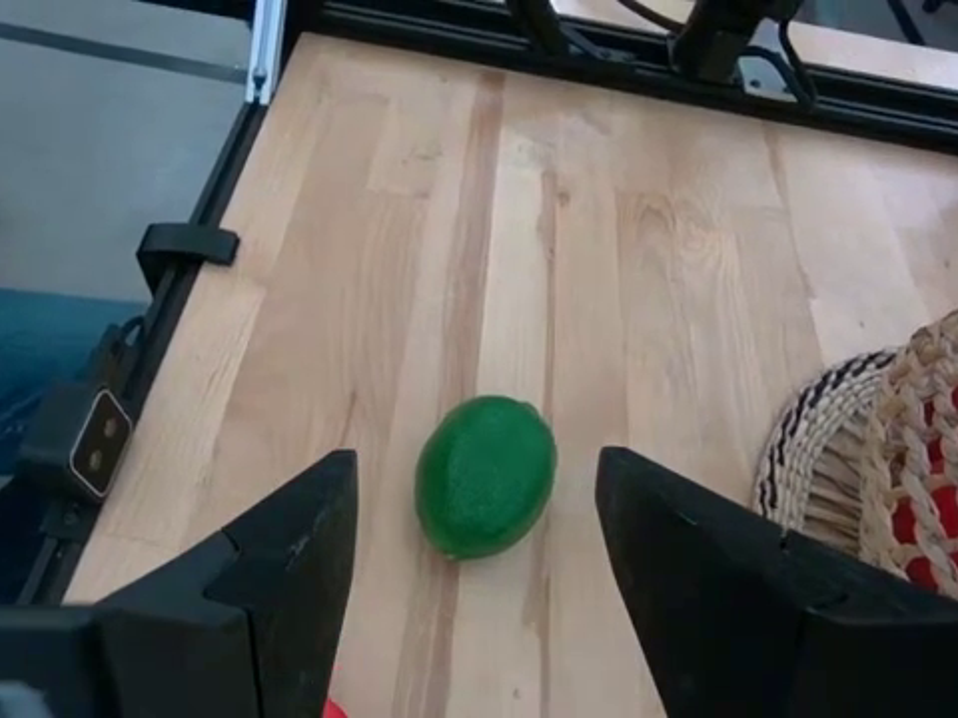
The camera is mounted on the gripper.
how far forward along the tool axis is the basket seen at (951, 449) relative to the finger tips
roughly 0.130 metres
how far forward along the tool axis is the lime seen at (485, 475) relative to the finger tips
roughly 0.171 metres
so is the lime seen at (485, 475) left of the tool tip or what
no
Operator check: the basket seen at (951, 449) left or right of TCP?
right
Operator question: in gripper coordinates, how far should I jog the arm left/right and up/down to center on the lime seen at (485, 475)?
0.023 metres right, 0.101 metres down
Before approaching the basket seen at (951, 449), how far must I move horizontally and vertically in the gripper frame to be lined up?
0.202 metres right, 0.066 metres down
